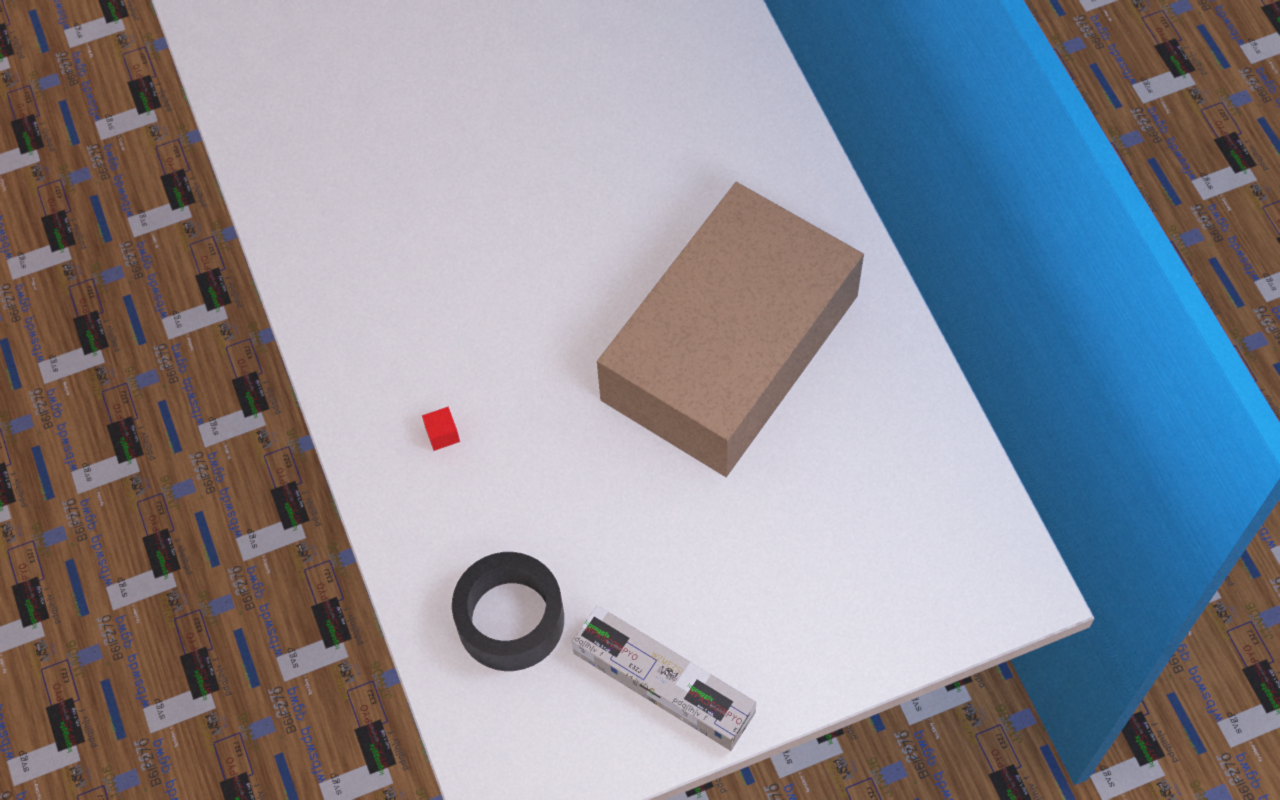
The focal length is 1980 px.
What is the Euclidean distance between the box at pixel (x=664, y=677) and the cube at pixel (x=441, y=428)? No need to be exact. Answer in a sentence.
Going straight from the box at pixel (x=664, y=677) to the cube at pixel (x=441, y=428) covers 0.4 m.
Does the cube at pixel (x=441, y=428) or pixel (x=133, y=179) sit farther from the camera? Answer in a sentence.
Of the cube at pixel (x=441, y=428) and pixel (x=133, y=179), the more distant from the viewpoint is pixel (x=133, y=179).
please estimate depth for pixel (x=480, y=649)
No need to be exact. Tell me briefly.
The camera is separated from pixel (x=480, y=649) by 1.9 m.
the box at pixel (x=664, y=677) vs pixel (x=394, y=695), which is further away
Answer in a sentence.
Measured from the camera, the farther of the box at pixel (x=664, y=677) and pixel (x=394, y=695) is pixel (x=394, y=695).
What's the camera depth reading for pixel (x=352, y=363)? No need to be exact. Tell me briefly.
The distance from the camera to pixel (x=352, y=363) is 2.1 m.
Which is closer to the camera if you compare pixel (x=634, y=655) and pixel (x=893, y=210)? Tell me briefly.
Depth-wise, of pixel (x=634, y=655) and pixel (x=893, y=210), the nearer is pixel (x=634, y=655).
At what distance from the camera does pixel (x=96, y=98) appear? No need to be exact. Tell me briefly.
Pixel (x=96, y=98) sits 3.2 m from the camera.
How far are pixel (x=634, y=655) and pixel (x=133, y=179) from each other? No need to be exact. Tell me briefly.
The straight-line distance between pixel (x=634, y=655) and pixel (x=133, y=179) is 1.6 m.
